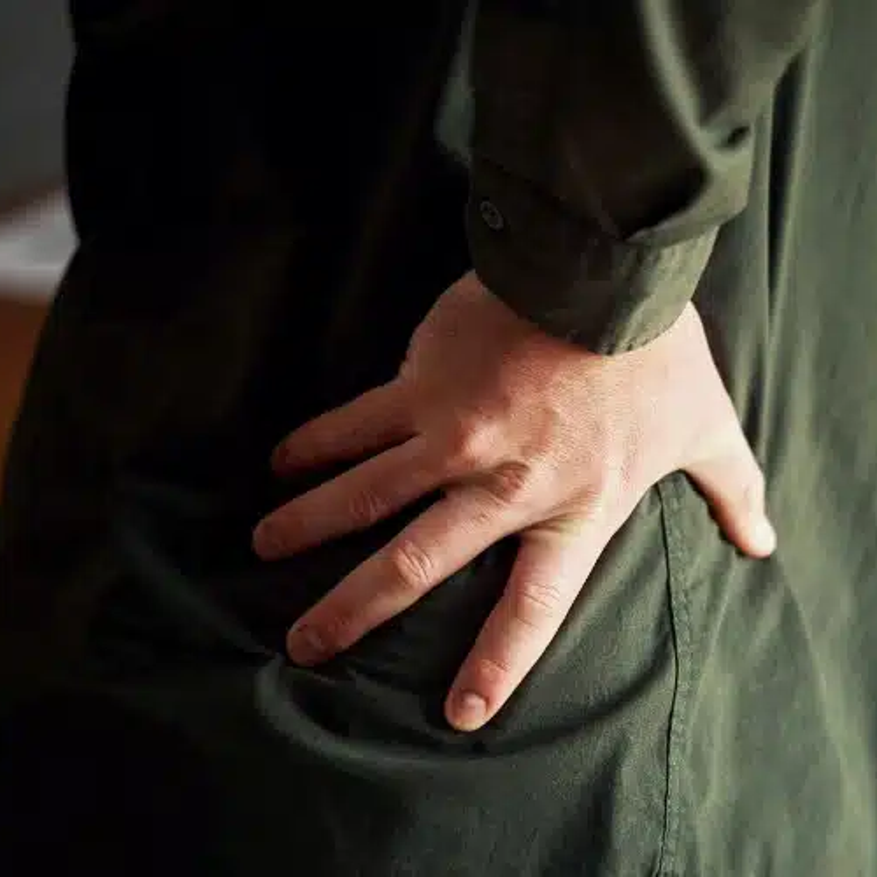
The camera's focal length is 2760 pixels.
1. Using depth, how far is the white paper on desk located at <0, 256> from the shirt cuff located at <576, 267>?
4.8 feet
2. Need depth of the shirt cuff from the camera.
3.6 feet
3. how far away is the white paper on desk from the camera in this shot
8.0 feet
